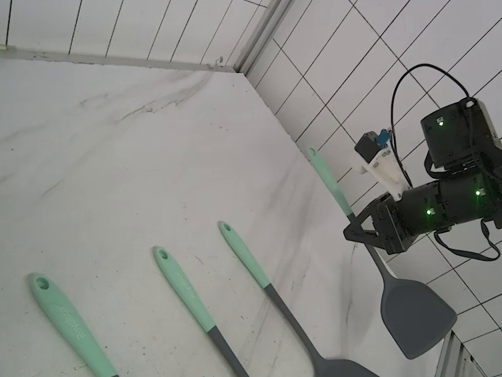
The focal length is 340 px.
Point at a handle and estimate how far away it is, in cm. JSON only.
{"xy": [168, 265], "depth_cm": 38.7}
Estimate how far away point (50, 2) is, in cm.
43.1
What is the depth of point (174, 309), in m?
0.369
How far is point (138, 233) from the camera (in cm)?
39.1
